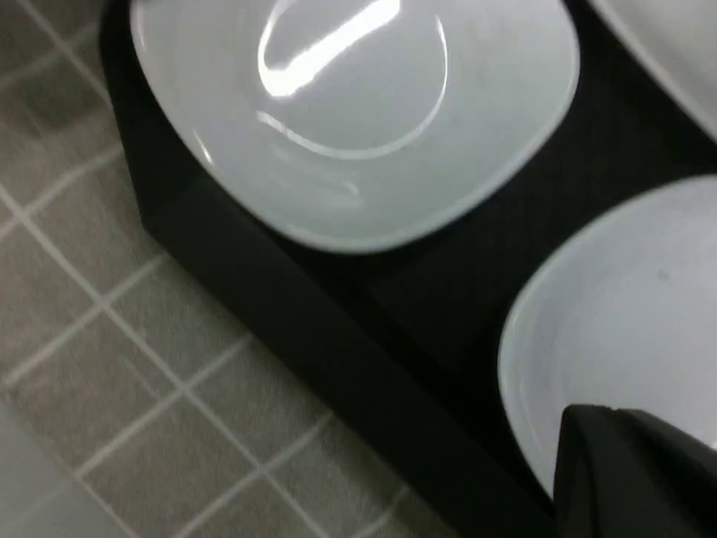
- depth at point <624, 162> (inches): 9.6
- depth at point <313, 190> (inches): 8.5
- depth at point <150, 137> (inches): 8.0
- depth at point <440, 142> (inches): 9.0
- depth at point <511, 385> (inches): 8.4
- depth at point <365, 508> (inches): 9.0
